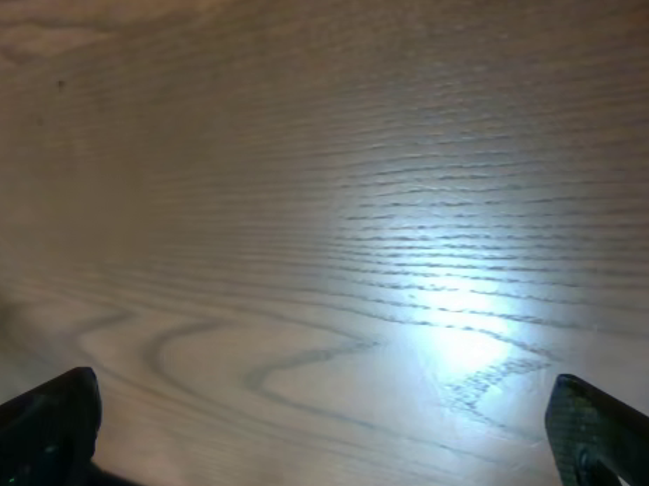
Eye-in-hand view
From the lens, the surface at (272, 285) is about 265 millimeters away.
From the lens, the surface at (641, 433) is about 69 millimeters away.
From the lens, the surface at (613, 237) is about 176 millimeters away.
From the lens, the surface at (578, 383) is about 88 millimeters away.
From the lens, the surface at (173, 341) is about 328 millimeters away.
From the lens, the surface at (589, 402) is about 82 millimeters away.
